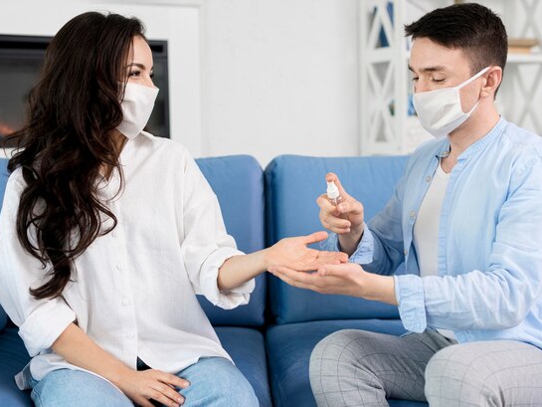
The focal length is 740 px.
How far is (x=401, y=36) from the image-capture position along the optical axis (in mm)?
3011

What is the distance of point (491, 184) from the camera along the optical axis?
1.39 m

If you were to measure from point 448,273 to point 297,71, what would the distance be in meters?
2.05

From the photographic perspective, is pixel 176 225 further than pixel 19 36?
No

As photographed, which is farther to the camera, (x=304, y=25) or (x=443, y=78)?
(x=304, y=25)

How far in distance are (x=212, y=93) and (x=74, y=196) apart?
1.88m

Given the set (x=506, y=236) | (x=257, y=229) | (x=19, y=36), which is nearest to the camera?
(x=506, y=236)

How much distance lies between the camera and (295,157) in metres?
2.00

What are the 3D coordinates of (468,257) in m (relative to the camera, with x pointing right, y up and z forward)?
(0.38, -0.10, 1.40)

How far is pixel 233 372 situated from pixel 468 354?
0.44m

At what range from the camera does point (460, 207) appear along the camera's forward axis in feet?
4.67

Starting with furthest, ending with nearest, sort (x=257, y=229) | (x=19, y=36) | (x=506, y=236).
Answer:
1. (x=19, y=36)
2. (x=257, y=229)
3. (x=506, y=236)

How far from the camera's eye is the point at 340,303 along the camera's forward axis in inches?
75.2

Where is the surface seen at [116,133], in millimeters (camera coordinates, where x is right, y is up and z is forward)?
(-322, 145, 1539)

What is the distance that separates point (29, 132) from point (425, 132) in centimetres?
205

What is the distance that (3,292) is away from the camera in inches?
55.9

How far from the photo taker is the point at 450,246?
4.69ft

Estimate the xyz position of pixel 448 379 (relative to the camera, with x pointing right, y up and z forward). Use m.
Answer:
(0.29, -0.29, 1.21)

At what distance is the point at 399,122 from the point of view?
10.1 ft

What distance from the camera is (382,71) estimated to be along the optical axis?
3331mm

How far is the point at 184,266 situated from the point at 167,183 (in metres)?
0.17

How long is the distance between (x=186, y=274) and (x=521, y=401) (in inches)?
26.4

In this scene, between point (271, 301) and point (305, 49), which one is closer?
point (271, 301)
